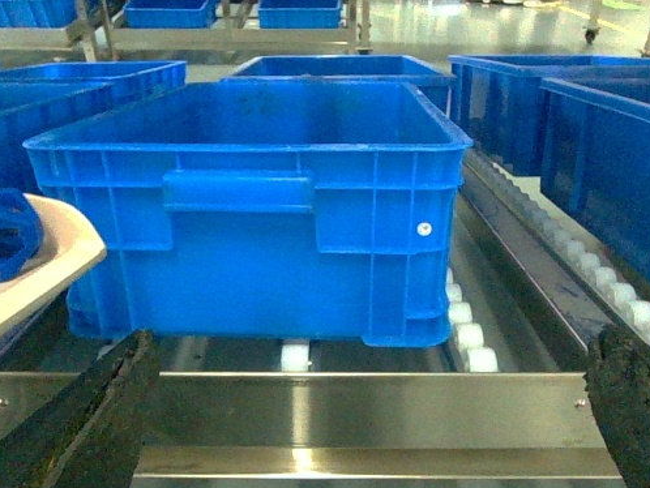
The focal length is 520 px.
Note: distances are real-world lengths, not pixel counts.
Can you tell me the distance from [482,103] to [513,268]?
0.525 meters

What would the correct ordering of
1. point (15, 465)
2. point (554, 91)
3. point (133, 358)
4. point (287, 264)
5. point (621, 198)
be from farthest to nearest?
point (554, 91), point (621, 198), point (287, 264), point (133, 358), point (15, 465)

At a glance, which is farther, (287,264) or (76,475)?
(287,264)

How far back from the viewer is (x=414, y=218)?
1.215 ft

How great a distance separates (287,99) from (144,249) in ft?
1.401

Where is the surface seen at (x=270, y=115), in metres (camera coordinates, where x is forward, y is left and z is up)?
(0.754, 0.078, 0.188)

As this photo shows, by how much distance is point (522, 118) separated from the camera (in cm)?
82.2

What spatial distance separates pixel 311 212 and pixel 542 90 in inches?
22.13

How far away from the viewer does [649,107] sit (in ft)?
1.656

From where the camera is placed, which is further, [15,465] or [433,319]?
[433,319]

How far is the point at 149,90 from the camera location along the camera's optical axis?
0.899 m

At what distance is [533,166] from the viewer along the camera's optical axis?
32.28 inches

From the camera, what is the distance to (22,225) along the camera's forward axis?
0.904ft

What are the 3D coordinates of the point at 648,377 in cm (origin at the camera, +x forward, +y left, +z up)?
(8.6, -5.2, -2.2)

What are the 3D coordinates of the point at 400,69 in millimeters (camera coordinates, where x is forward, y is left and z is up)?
(1130, -164, 381)

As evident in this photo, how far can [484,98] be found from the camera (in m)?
0.947

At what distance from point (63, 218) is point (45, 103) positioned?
0.348m

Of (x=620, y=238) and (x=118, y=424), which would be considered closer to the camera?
(x=118, y=424)

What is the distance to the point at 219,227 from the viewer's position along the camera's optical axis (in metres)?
0.376

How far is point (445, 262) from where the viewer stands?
0.393 metres

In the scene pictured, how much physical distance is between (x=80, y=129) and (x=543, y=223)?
1.730 ft

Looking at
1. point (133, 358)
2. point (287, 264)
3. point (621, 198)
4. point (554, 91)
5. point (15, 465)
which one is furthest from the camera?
point (554, 91)

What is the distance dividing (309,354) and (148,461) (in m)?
0.142
